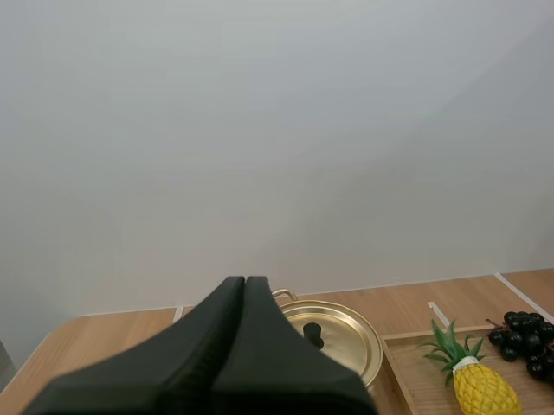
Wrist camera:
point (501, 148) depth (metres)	0.555
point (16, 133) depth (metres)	0.479
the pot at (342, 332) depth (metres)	0.439
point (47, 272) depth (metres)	0.570
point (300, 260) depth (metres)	0.604
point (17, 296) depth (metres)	0.583
